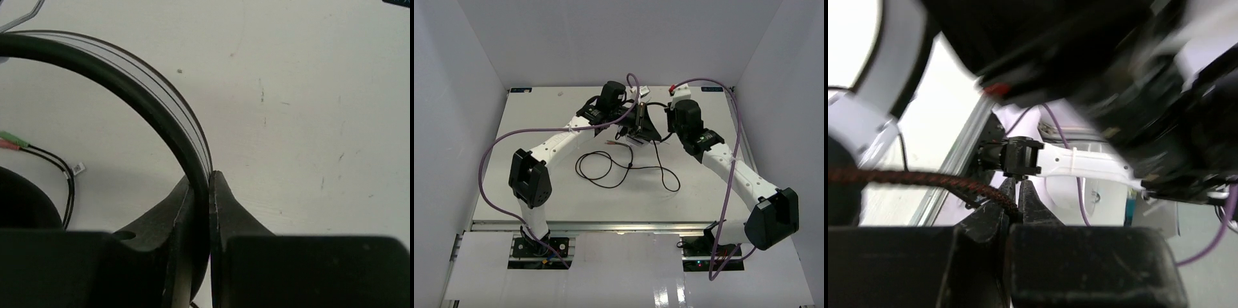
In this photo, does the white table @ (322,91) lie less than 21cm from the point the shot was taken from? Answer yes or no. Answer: No
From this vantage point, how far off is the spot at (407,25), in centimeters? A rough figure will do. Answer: ~45cm
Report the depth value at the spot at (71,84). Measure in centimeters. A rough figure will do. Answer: ~39cm
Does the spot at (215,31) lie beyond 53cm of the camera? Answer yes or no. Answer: No
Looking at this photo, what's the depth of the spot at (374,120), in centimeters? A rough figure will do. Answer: ~41cm
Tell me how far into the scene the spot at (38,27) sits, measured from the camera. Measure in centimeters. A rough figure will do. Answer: ~41cm
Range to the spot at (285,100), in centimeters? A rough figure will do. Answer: ~41cm
